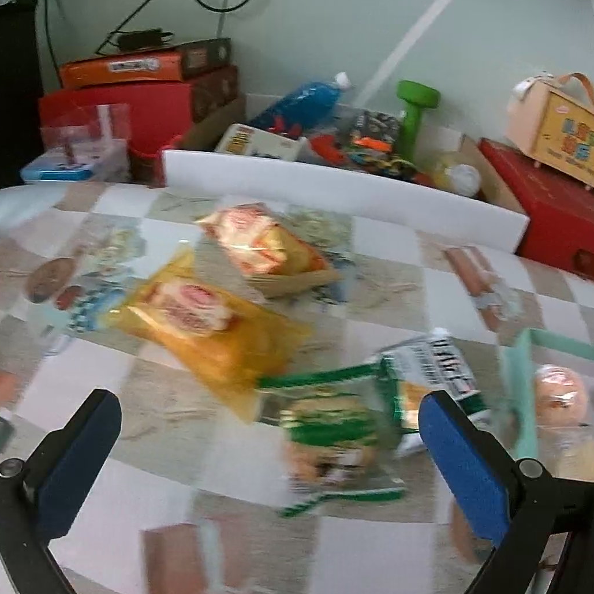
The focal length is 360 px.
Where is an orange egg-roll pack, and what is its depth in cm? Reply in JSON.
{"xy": [228, 342], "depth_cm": 17.5}
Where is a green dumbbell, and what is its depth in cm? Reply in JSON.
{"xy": [418, 96], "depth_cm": 46.4}
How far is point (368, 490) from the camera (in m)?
0.150
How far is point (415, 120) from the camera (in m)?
0.500
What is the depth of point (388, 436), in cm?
16.4
